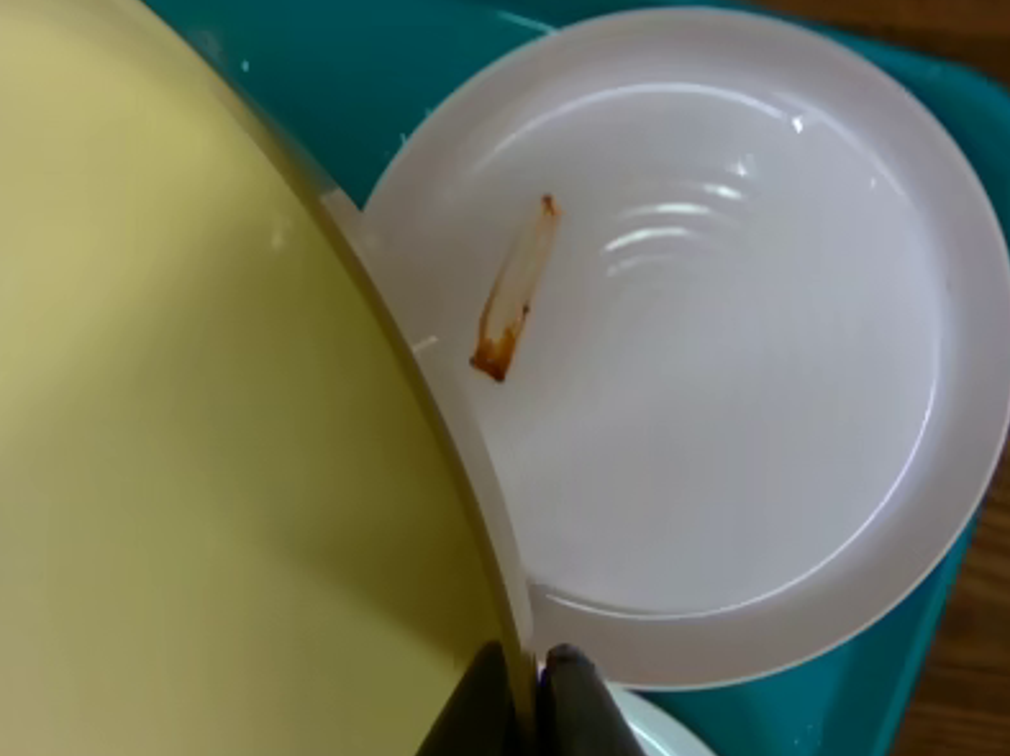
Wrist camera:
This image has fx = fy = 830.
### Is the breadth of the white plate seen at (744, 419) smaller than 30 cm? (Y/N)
Y

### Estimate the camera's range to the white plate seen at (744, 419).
24.5 cm

